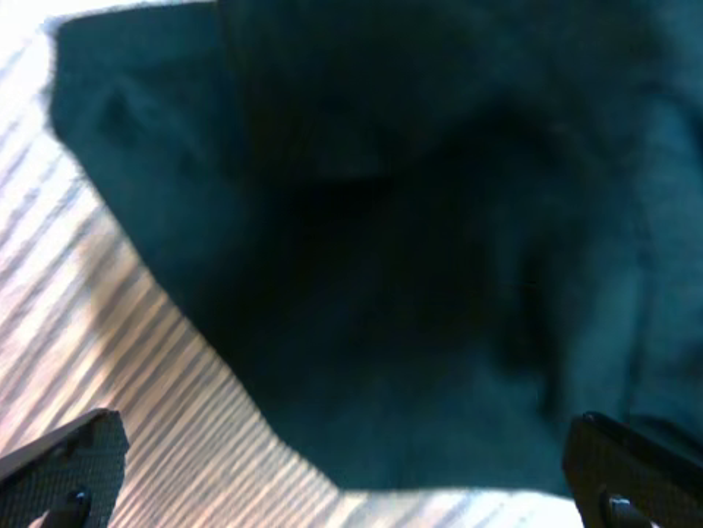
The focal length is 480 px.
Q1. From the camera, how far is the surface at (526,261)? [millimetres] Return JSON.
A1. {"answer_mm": 124}

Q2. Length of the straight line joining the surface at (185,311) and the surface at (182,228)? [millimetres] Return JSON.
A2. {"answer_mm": 21}

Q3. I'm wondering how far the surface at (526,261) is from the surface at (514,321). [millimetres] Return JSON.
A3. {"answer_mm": 17}

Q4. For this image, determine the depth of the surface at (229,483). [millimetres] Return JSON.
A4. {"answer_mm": 133}

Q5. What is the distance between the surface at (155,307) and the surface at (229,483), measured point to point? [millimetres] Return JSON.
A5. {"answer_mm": 56}

